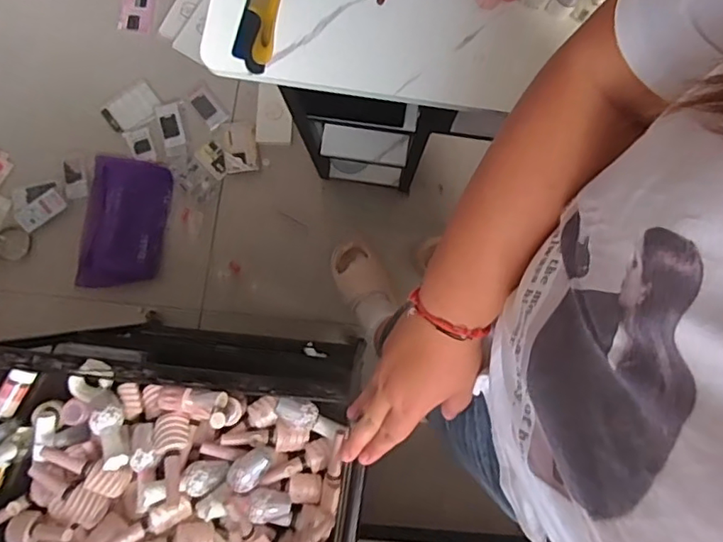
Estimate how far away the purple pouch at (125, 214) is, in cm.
128.2
